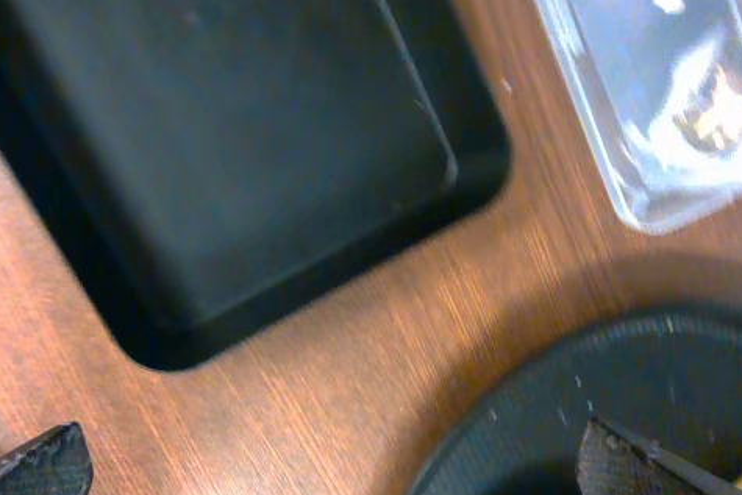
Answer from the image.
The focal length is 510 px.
What lateral correction lines the TCP up with the black rectangular tray @ (249, 133)?
left: 0.043 m
Along the tool's pointing axis, how far past the tip is the black rectangular tray @ (249, 133)?
about 0.173 m
From the hand camera, give the black rectangular tray @ (249, 133)'s vertical offset from the gripper centerline.
up: 0.024 m
